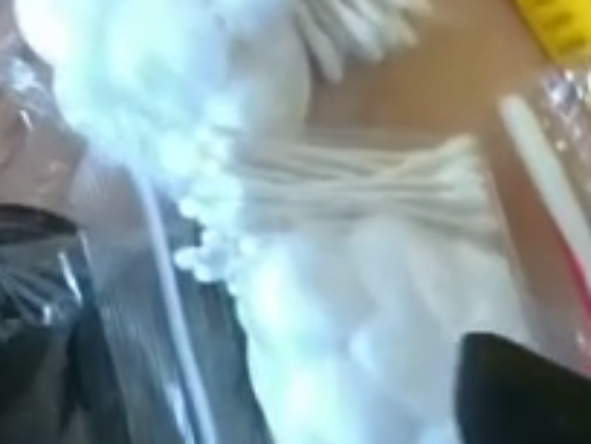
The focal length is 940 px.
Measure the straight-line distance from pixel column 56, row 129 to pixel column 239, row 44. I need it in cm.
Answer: 4.6 cm
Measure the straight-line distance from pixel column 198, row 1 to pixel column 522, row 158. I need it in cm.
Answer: 9.6 cm
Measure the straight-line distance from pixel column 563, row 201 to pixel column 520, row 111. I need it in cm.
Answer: 2.6 cm
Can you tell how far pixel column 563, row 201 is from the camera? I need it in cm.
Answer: Its depth is about 24.4 cm.
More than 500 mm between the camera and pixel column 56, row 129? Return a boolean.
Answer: False
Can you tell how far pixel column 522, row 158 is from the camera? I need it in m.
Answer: It's roughly 0.250 m from the lens.
